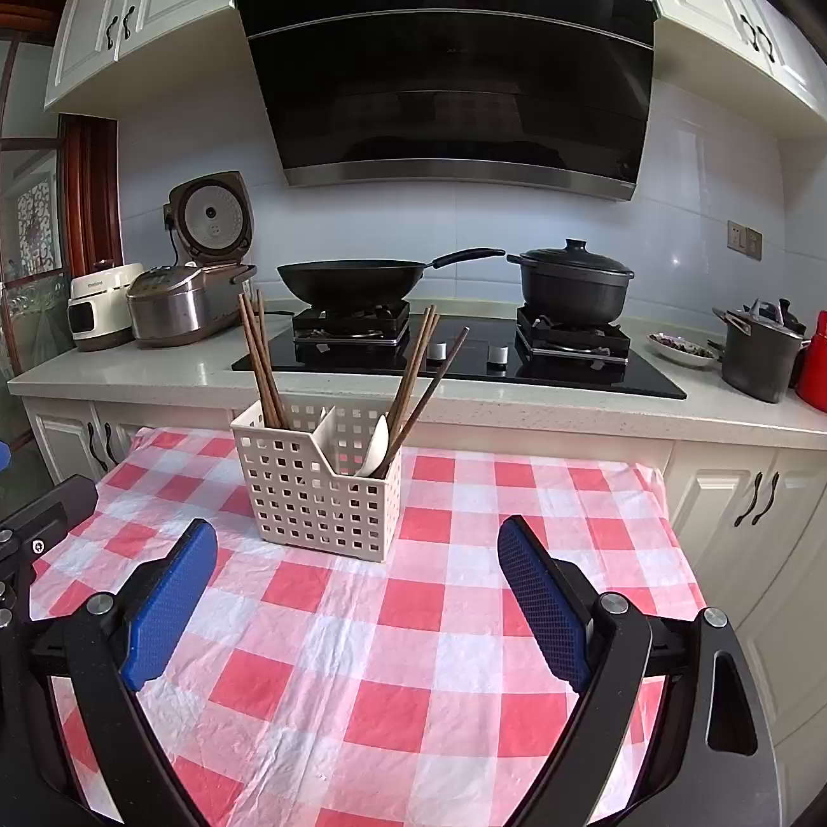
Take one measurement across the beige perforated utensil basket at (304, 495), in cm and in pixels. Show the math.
Physical size ~ 15.9 cm
Edges: (312, 548), (318, 397)
Size in pixels = sqrt((318 - 312)**2 + (548 - 397)**2) = 151 px
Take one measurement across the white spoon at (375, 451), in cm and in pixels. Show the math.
Physical size ~ 5.1 cm
Edges: (364, 476), (387, 425)
Size in pixels = sqrt((387 - 364)**2 + (476 - 425)**2) = 56 px
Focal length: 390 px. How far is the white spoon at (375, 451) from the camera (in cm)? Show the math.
Depth = focal length * physical size / size in pixels = 390 * 5.1 / 56 = 35.5 cm
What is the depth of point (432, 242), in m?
0.973
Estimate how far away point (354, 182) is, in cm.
94.0
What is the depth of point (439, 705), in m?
0.238
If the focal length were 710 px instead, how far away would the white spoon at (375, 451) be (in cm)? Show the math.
Depth = focal length * physical size / size in pixels = 710 * 5.1 / 56 = 64.7 cm
